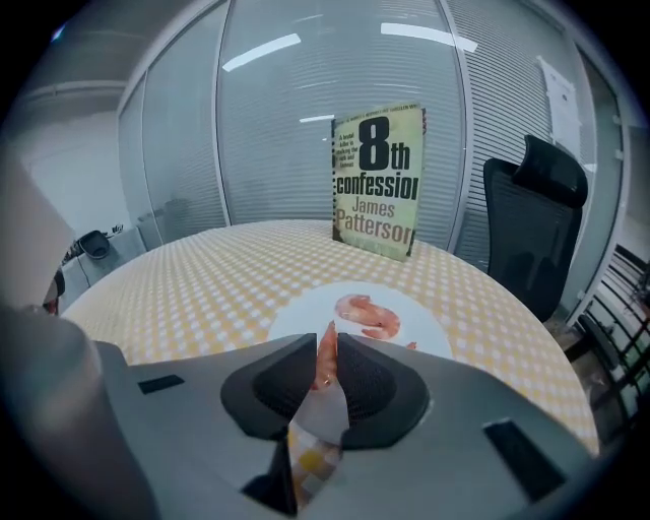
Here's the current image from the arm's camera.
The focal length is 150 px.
Q: Now find how far point <428, 308> is from the book at <377, 180>. Measure in inches. Digits only.
A: 8.0
Q: Now find how far point <445, 301> is from point <325, 304>. Measure in inches. Digits only.
A: 5.7
Q: Now find how far the pink shrimp at <325, 351> is from point <260, 126>. Measure in inches. Digits only.
A: 31.0
Q: Now find how far point <280, 174> is from point <285, 303>. Measure in inches. Digits only.
A: 23.5
Q: quick check: the book at <377, 180> or the pink shrimp at <325, 351> closer to cam?
A: pink shrimp
Q: Nearer to camera: point <280, 174>, or point <325, 304>?
A: point <325, 304>
